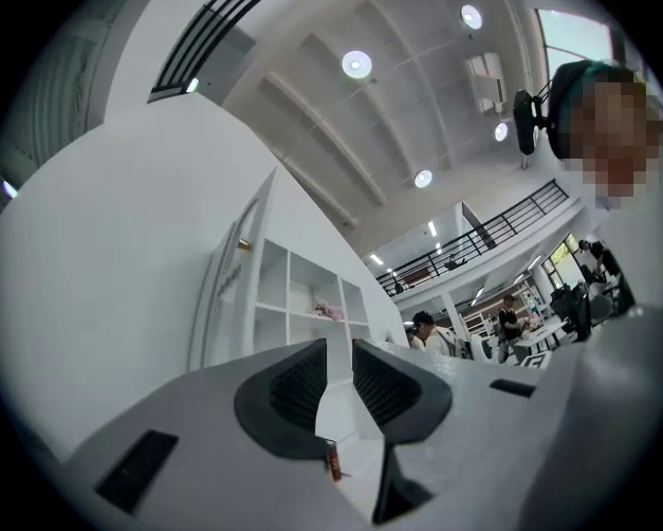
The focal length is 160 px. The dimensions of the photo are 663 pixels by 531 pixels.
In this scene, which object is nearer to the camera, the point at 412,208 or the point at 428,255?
the point at 428,255

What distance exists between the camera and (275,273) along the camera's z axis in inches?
29.91

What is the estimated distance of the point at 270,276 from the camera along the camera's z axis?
0.779 m

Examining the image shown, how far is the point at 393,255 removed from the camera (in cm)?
611.6

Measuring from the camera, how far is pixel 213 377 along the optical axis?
0.183ft

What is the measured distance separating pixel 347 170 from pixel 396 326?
464.6 cm

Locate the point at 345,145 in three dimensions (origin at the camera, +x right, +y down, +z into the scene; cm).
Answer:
(37.8, -347.5, 395.0)

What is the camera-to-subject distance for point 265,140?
3.547 metres

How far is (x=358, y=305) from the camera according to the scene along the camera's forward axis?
1.180 metres

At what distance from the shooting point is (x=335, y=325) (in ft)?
2.948

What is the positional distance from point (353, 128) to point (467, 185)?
4.413 m

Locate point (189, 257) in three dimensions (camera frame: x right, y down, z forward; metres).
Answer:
(-0.627, -0.033, 0.576)

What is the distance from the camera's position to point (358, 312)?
1.152 m

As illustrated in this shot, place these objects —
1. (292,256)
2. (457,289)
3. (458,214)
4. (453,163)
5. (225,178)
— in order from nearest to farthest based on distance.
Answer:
1. (292,256)
2. (225,178)
3. (457,289)
4. (453,163)
5. (458,214)

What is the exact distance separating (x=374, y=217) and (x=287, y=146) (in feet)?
13.196

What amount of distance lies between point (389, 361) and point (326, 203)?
585.4 cm

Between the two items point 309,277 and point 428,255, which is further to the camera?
point 428,255

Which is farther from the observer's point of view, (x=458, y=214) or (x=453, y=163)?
(x=458, y=214)

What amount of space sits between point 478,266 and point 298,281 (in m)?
4.783

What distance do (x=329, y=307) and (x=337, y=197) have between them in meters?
5.300

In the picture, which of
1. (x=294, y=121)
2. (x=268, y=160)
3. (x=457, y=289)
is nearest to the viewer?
(x=268, y=160)

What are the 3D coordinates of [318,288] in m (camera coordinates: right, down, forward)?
(-0.089, 0.159, 1.107)

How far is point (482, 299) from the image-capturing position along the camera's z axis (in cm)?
522.8
